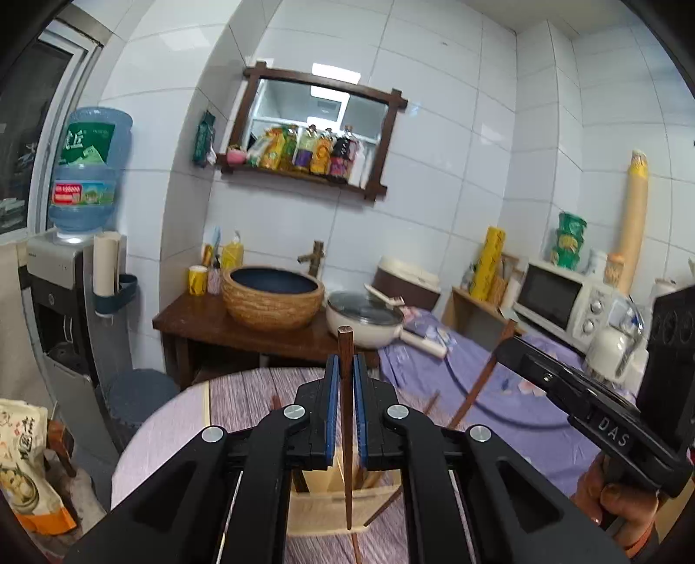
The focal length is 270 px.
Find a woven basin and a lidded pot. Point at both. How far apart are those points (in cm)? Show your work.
Woven basin: pixel (273, 300), depth ≈ 80.0 cm
Lidded pot: pixel (364, 319), depth ≈ 85.7 cm
Offset across the image ≈ 29.0 cm
Depth offset = 85.7 - 80.0 = 5.7 cm
Straight-line distance = √(offset across the image² + depth offset²) = √(29.0² + 5.7²) = 29.6 cm
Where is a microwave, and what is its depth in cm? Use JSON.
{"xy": [560, 304], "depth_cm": 76.5}
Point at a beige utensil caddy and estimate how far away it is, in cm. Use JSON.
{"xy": [330, 506], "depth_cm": 23.4}
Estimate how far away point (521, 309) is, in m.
0.973
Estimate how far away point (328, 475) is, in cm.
30.0
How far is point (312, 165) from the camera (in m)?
1.016
